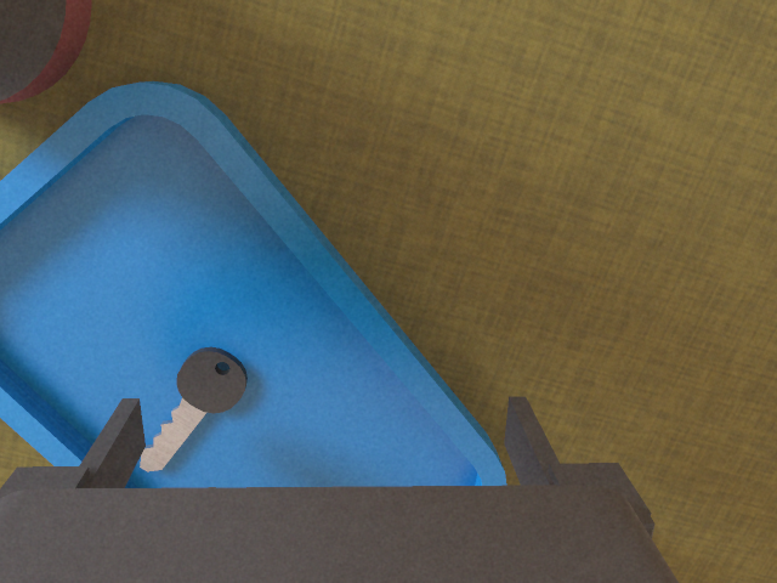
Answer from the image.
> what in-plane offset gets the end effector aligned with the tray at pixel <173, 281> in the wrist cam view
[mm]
Left 40 mm, then up 30 mm.
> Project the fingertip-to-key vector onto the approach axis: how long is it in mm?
16 mm.
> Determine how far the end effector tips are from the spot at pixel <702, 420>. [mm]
115 mm.
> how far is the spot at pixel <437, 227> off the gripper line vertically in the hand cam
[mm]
Up 43 mm.
